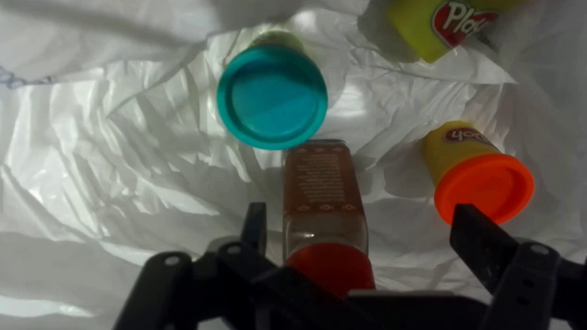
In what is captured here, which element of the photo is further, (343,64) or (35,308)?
(35,308)

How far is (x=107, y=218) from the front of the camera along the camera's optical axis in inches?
11.06

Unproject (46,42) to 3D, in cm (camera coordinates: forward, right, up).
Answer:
(19.6, -13.9, 6.9)

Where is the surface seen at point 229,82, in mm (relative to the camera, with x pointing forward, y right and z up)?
(155, -28, 37)

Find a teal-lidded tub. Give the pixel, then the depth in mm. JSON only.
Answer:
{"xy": [273, 96], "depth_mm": 160}

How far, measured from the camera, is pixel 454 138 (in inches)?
8.24

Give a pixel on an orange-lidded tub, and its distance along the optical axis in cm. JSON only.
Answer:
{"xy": [484, 187], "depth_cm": 19.1}

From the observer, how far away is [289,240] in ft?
0.555

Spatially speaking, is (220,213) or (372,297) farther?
(220,213)

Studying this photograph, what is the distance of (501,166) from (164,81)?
0.195 metres

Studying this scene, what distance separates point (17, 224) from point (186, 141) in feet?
0.582

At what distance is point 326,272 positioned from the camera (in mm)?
145

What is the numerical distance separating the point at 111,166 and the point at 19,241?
0.436ft

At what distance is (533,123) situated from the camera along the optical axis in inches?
8.53

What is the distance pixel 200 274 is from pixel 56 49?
171mm

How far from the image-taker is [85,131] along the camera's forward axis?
23.2 centimetres

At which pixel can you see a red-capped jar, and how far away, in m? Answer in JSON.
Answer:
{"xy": [324, 184], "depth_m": 0.185}

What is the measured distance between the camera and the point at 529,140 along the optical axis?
22.3cm

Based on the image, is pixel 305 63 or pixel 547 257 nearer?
pixel 547 257

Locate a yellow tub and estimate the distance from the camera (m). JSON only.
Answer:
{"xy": [416, 23], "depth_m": 0.152}

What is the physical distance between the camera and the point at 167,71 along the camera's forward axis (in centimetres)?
20.4
